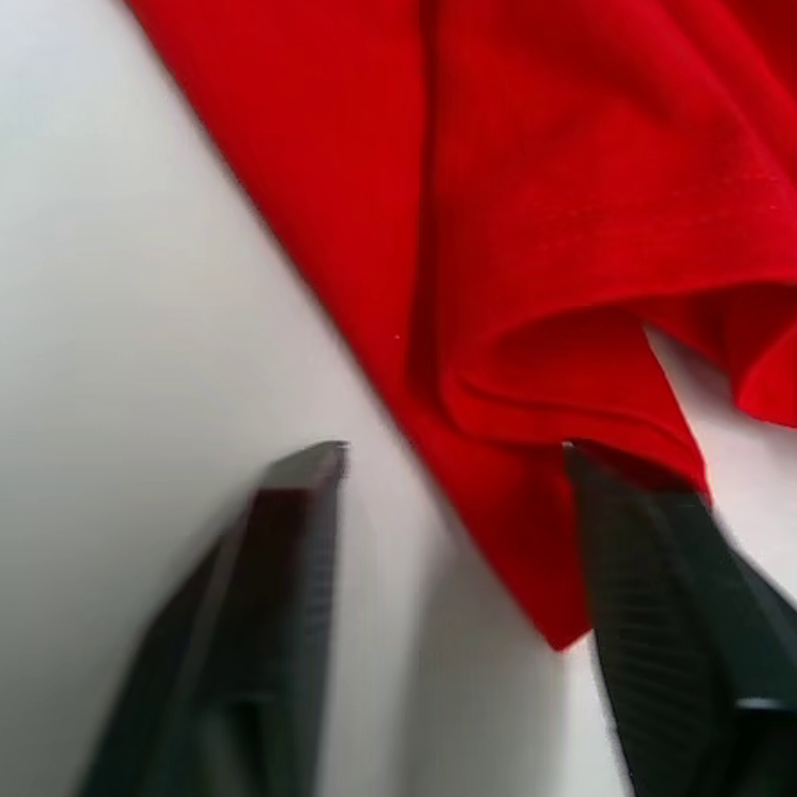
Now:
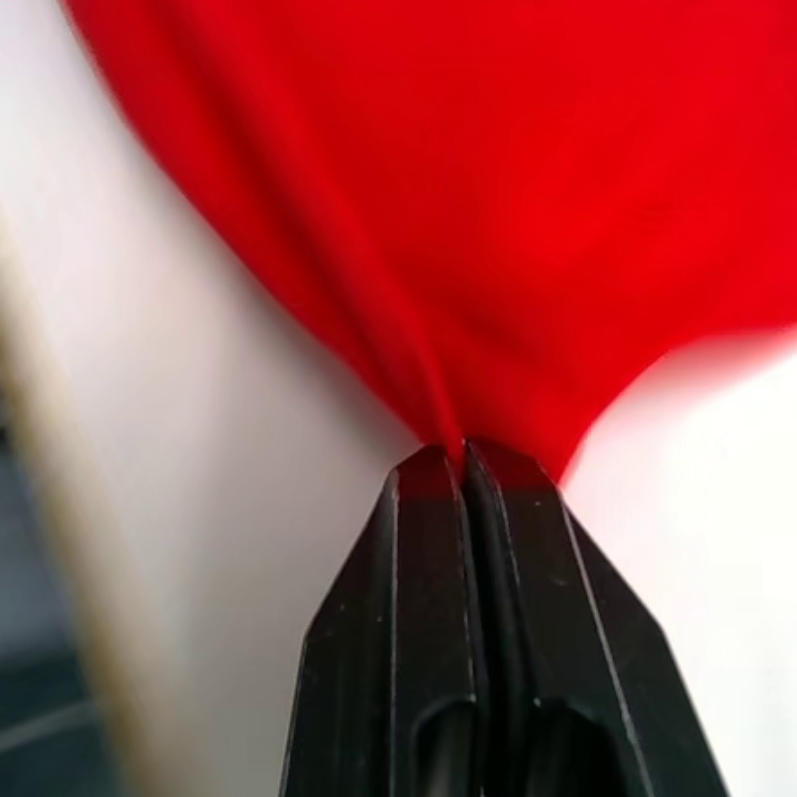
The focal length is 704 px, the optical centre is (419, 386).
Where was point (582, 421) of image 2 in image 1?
moved
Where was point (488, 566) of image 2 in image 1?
on the gripper
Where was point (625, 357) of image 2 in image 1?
moved
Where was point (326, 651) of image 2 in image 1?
on the gripper
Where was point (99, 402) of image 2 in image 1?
out of view
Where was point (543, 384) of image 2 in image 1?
moved
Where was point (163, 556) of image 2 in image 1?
out of view
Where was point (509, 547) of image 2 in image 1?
on the gripper
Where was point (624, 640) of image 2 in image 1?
on the gripper
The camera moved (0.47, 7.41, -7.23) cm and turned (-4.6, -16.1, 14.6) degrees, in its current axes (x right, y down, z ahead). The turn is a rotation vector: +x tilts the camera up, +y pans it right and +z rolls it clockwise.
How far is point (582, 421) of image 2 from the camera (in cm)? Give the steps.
In image 1: it moved, so can't triangulate
Depth by eye ≈ 10.7 cm
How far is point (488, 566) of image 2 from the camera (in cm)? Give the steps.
In image 1: it moves with the camera, so can't triangulate
Depth by eye ≈ 6.9 cm
